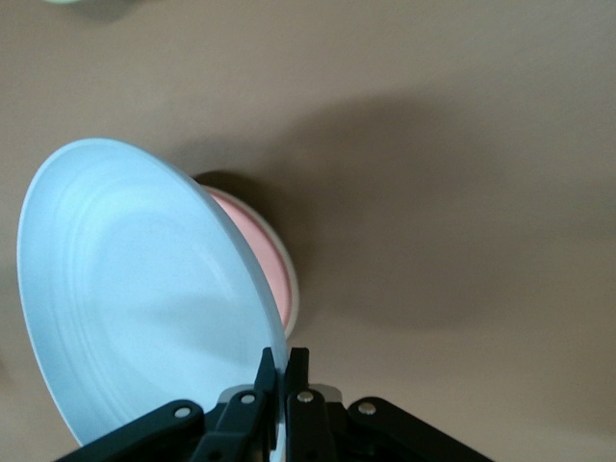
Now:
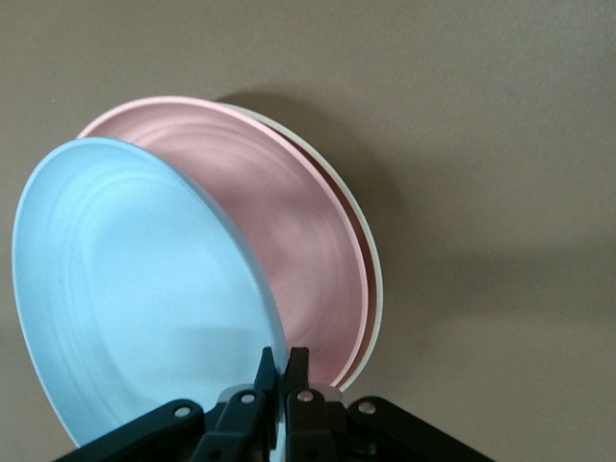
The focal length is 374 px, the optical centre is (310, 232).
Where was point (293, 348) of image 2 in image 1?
on the gripper
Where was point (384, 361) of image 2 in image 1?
[307, 330]
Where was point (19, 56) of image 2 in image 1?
[74, 121]
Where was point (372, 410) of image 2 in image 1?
on the gripper
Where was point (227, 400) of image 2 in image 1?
on the gripper
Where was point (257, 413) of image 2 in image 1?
on the gripper
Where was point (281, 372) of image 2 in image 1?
on the gripper
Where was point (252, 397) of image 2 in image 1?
on the gripper
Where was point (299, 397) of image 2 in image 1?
on the gripper
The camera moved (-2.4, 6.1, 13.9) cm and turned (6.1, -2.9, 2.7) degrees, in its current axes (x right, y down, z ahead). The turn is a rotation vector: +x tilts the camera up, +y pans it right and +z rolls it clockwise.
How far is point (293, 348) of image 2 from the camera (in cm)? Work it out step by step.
In image 1: it moves with the camera, so can't triangulate
Depth ~ 15.6 cm
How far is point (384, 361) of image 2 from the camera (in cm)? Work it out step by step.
In image 1: (307, 330)
Lens distortion: small
With the camera's turn undone = (307, 330) rotated by (-6.1, 2.9, -2.7) degrees = (332, 374)
Parallax in x = 332 - 384 = -52 px
Pixels from centre = 332 - 310 = 22 px
Depth = (focal length * move right - pixels from centre * move ahead) / parallax = (374 * (-2.4) - 22 * 13.9) / (-52) = (-897.6 - 305.8) / (-52) = -1203.4 / (-52) = 23.1 cm
